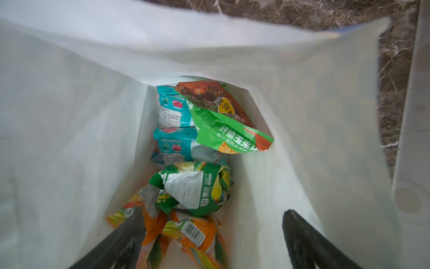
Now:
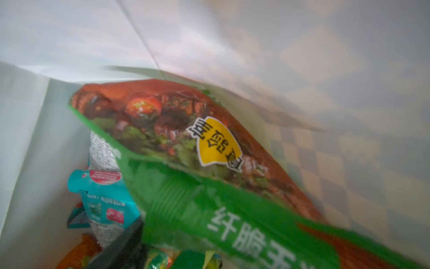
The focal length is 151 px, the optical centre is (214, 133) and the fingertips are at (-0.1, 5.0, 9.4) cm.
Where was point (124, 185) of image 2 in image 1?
[180, 131]
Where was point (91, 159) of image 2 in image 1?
[160, 124]
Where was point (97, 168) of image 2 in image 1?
[164, 128]
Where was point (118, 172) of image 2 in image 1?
[175, 128]
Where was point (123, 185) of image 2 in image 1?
[179, 131]
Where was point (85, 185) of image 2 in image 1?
[161, 134]
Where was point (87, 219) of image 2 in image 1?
[160, 157]
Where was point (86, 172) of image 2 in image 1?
[160, 129]
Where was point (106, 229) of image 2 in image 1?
[172, 156]
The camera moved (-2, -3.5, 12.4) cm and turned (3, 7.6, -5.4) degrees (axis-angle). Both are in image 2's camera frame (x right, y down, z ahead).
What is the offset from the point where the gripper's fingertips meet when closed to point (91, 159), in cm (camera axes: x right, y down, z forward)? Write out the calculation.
In image 1: (160, 124)
Lens distortion: small
Without the rotation = (160, 124) rotated by (-3, -7.6, 5.4) degrees = (137, 125)
Parallax in x = 137 - 91 = 46 px
Pixels from centre = 137 - 214 = -77 px
Depth = (focal length · move right - pixels from centre · move ahead) / parallax = (151 · (-2) - (-77) · 12.4) / 46 = (-302 - (-954.8)) / 46 = 652.8 / 46 = 14.2 cm
Right of the camera = (x - centre x) · depth / focal length = (91 - 214) · 14.2 / 151 = -11.6 cm
Down from the camera = (y - centre y) · depth / focal length = (159 - 133) · 14.2 / 151 = 2.4 cm
From the fingertips = (right, down, depth) - fingertips = (-11.6, 2.4, 14.2) - (-0.1, 5.0, 9.4) = (-11.5, -2.6, 4.8) cm
Between the fingers? no
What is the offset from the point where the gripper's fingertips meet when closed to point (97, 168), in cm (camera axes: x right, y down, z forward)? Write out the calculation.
In image 1: (164, 128)
Lens distortion: small
Without the rotation = (164, 128) rotated by (-3, -7.6, 5.4) degrees = (141, 130)
Parallax in x = 141 - 97 = 44 px
Pixels from centre = 141 - 214 = -73 px
Depth = (focal length · move right - pixels from centre · move ahead) / parallax = (151 · (-2) - (-73) · 12.4) / 44 = (-302 - (-905.2)) / 44 = 603.2 / 44 = 13.7 cm
Right of the camera ≈ -10.7 cm
Down from the camera ≈ 3.0 cm
From the fingertips = (right, down, depth) - fingertips = (-10.7, 3.0, 13.7) - (-0.1, 5.0, 9.4) = (-10.6, -2.0, 4.3) cm
Between the fingers? no
